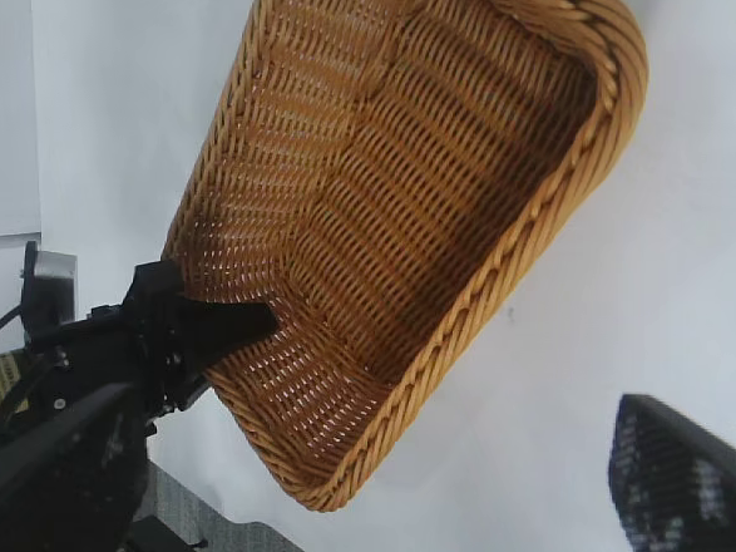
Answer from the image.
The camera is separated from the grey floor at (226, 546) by 1.577 meters.
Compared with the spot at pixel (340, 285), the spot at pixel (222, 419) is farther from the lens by 0.103 meters.
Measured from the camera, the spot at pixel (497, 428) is 0.351 meters away.
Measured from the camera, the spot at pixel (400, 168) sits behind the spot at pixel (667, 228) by 0.087 meters.
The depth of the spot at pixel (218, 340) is 0.352 meters.
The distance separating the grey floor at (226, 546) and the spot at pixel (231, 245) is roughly 1.377 meters.
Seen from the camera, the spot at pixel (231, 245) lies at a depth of 0.402 meters.
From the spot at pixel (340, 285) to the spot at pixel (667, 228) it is 0.198 meters.
